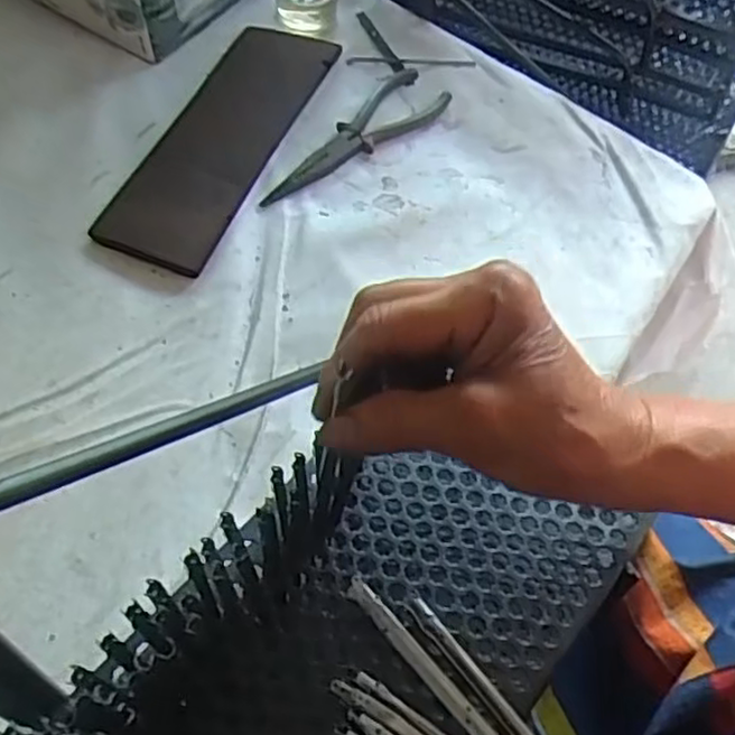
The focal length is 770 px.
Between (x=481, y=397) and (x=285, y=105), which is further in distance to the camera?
(x=285, y=105)

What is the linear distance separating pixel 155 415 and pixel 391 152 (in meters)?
0.280

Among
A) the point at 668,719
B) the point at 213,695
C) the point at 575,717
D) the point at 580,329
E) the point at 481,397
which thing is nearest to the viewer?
the point at 481,397

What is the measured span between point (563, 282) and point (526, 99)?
0.202 meters

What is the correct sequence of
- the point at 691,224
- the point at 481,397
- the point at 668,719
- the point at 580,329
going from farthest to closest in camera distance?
1. the point at 691,224
2. the point at 580,329
3. the point at 668,719
4. the point at 481,397

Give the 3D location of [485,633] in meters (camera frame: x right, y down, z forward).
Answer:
(0.051, 0.114, 0.330)

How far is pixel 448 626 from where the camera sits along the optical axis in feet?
1.082

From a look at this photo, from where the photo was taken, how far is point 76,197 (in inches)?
22.23

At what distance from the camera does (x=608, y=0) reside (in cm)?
68.3

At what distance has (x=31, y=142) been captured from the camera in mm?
570

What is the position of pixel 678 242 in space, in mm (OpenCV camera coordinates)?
(234, -94, 578)

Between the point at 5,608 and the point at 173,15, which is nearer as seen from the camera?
the point at 5,608

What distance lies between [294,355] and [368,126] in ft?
0.727

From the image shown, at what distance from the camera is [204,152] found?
22.40 inches

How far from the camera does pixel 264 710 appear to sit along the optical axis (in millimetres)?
309

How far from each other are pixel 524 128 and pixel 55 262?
15.04 inches

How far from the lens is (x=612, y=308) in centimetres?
53.9

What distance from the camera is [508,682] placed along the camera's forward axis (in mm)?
318

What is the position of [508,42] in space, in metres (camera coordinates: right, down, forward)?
(0.140, -0.325, 0.767)

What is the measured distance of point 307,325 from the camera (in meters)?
0.514

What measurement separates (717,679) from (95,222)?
466 mm

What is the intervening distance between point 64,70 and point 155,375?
1.011 feet
